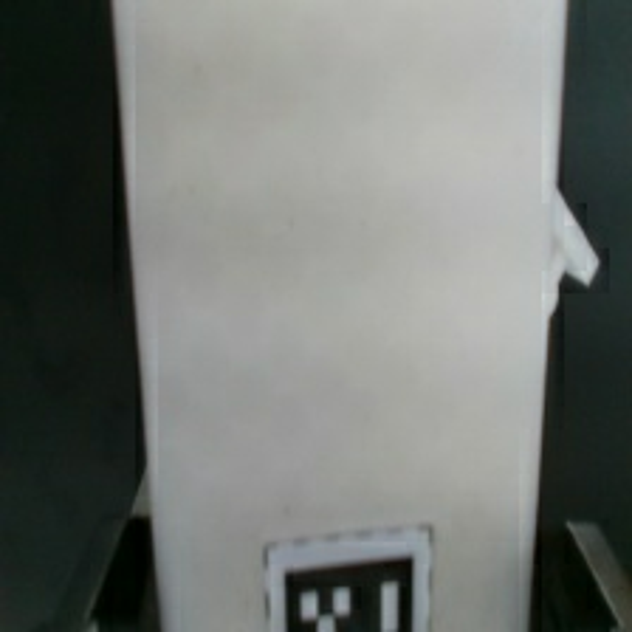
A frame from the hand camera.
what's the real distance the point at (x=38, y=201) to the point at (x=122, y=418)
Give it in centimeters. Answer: 7.0cm
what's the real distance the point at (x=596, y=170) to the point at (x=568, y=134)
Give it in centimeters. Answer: 2.1cm
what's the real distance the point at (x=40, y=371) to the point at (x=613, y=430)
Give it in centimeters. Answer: 31.1cm
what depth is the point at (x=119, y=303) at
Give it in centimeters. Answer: 22.0cm
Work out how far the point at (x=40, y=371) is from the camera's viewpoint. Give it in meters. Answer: 0.221m
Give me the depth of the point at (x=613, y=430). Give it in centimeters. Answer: 25.8cm
